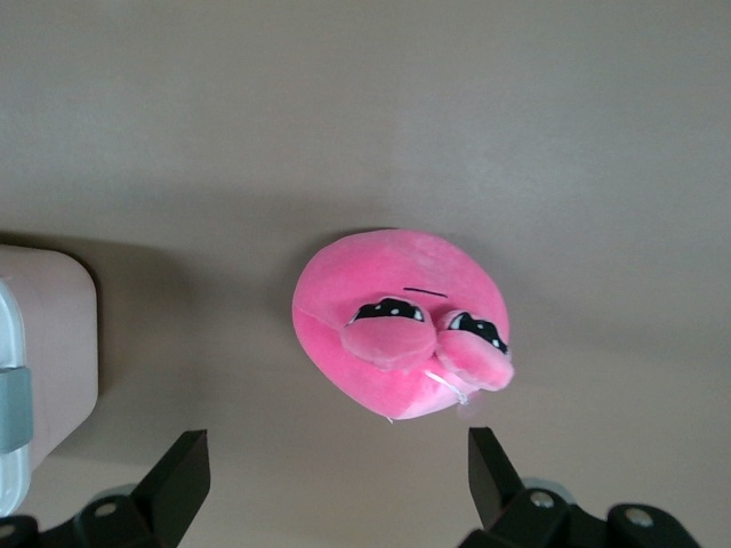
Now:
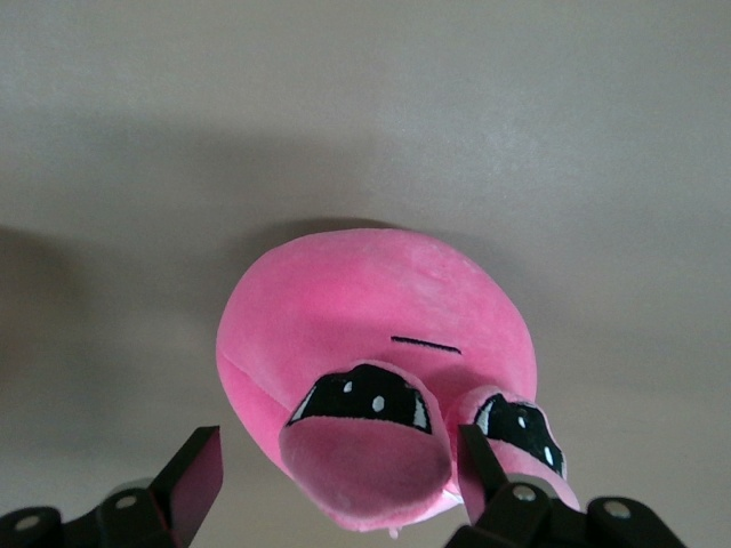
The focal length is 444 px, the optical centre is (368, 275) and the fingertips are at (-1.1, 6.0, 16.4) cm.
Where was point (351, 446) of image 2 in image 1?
[381, 327]
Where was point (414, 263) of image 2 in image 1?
[417, 247]
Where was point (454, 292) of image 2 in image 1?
[443, 264]
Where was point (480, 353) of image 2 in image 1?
[460, 298]
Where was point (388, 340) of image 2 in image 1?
[402, 289]
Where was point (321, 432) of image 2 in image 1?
[364, 323]
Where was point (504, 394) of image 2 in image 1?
[470, 314]
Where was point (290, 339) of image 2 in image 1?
[342, 293]
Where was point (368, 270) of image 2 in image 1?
[387, 251]
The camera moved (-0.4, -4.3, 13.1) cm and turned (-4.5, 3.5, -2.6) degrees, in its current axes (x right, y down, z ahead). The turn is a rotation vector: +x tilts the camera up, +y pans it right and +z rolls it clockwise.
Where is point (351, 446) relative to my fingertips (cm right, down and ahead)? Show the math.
In image 1: (381, 327)
Lens distortion: small
Without the rotation = (381, 327) rotated by (4.5, -3.5, 2.6) degrees = (352, 292)
Shift in y = 292 - 446 = -154 px
Pixels from centre = 292 - 275 = 17 px
Depth = (focal length * move down - pixels from centre * move ahead) / shift = (444 * (-4.3) - 17 * 13.1) / (-154) = (-1909.2 - 222.7) / (-154) = -2131.9 / (-154) = 13.8 cm
Right of the camera = (x - centre x) * depth / focal length = (351 - 368) * 13.8 / 444 = -0.5 cm
Down from the camera = (y - centre y) * depth / focal length = (446 - 275) * 13.8 / 444 = 5.3 cm
From the fingertips = (right, down, depth) - fingertips = (-0.5, 5.3, 13.8) - (-1.1, 6.0, 16.4) = (0.6, -0.7, -2.6) cm
Would closing now pinch that exact spot? yes
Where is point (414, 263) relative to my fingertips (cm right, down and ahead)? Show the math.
In image 1: (417, 247)
Lens distortion: small
Without the rotation = (417, 247) rotated by (4.5, -3.5, 2.6) degrees = (392, 214)
Shift in y = 214 - 263 = -49 px
Pixels from centre = 214 - 275 = -61 px
Depth = (focal length * move down - pixels from centre * move ahead) / shift = (444 * (-4.3) - (-61) * 13.1) / (-49) = (-1909.2 - (-799.1)) / (-49) = -1110.1 / (-49) = 22.7 cm
Right of the camera = (x - centre x) * depth / focal length = (414 - 368) * 22.7 / 444 = 2.4 cm
Down from the camera = (y - centre y) * depth / focal length = (263 - 275) * 22.7 / 444 = -0.6 cm
From the fingertips = (right, down, depth) - fingertips = (2.4, -0.6, 22.7) - (-1.1, 6.0, 16.4) = (3.5, -6.6, 6.3) cm
Would closing now pinch that exact spot? no
